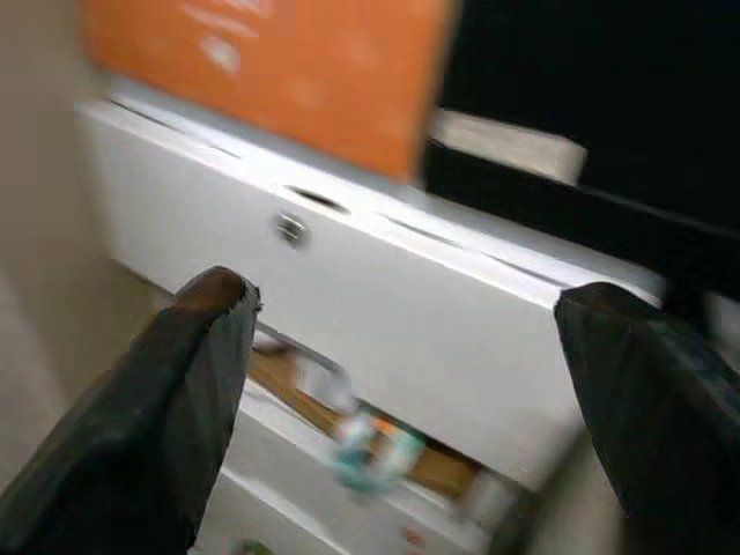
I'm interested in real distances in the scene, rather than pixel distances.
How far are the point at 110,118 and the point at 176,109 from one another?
0.192 feet

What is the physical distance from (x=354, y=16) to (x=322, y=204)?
0.095m

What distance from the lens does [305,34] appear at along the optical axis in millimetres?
222

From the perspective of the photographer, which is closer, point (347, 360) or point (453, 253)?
point (453, 253)

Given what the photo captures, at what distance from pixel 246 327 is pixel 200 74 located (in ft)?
0.731

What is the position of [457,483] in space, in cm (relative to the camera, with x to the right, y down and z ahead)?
(7.4, 17.6, 39.0)

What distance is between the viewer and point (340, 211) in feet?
0.852

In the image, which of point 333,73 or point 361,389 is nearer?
point 333,73

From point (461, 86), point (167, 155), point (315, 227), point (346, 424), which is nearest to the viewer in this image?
point (461, 86)

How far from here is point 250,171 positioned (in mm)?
278

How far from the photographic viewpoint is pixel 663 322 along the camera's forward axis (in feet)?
0.231

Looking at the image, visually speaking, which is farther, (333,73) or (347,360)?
(347,360)

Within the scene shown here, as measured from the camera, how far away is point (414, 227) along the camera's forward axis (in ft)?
0.831

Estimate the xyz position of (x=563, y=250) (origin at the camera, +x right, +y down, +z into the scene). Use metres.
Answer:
(0.092, -0.011, 0.223)

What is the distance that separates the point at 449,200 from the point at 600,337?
15.8 cm

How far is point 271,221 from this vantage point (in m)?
0.280

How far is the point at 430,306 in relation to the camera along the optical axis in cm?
25.8

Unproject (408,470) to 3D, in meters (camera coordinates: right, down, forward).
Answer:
(0.034, 0.168, 0.399)

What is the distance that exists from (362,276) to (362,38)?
12.2 cm

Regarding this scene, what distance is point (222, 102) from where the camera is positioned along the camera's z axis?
266 mm

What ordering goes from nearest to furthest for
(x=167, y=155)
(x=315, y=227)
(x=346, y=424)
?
(x=315, y=227)
(x=167, y=155)
(x=346, y=424)

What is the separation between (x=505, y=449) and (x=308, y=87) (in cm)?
24.4

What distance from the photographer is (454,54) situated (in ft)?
0.641
